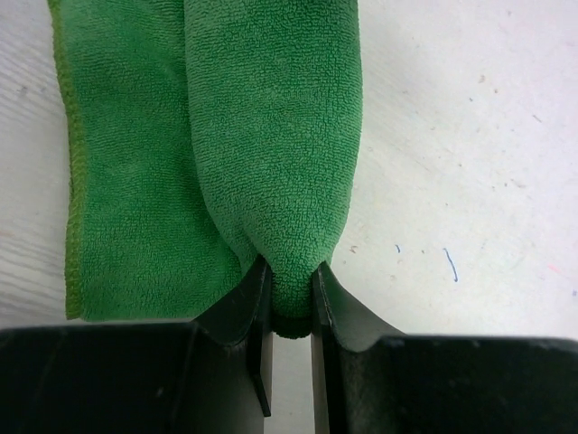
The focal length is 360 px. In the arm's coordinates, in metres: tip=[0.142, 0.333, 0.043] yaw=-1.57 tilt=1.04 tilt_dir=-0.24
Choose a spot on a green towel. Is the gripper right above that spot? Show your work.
Green towel: at (271, 136)
Where the gripper would land: (268, 265)
Gap right in the picture ~ -0.017 m
Gap up in the picture ~ 0.046 m
Picture right, in the arm's axes = (cos(yaw), sin(yaw)) = (cos(-1.57), sin(-1.57)) = (0.001, -1.000)
Picture up, in the arm's axes = (-sin(yaw), cos(yaw)) = (1.000, 0.001)
Move = gap right * picture right + gap up * picture up = -0.017 * (0.001, -1.000) + 0.046 * (1.000, 0.001) = (0.046, 0.017) m
New position = tip + move = (0.142, 0.333) + (0.046, 0.017) = (0.188, 0.350) m
Distance to move = sqrt(0.046**2 + 0.017**2) = 0.049 m
Lined up (within 0.02 m)? 0.049 >= 0.02, so no
